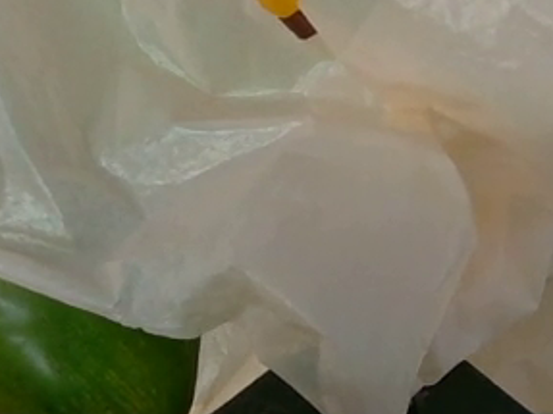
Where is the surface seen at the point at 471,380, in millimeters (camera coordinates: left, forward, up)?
(-24, 92, -21)

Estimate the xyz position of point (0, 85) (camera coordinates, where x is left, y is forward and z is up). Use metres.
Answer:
(0.051, 0.150, 0.023)

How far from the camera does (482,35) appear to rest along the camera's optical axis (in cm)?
12.4

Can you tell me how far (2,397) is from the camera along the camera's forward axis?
7.60 inches

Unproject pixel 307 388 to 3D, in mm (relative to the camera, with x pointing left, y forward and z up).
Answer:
(-4, 93, -22)

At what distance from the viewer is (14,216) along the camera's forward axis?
146 millimetres

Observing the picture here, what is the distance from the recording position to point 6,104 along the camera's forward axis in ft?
0.490

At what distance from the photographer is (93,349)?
18.6 cm

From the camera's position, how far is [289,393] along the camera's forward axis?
0.091 meters

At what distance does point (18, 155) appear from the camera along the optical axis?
14.7 centimetres

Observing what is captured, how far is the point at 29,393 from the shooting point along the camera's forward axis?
19.0 cm

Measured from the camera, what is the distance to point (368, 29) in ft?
0.416
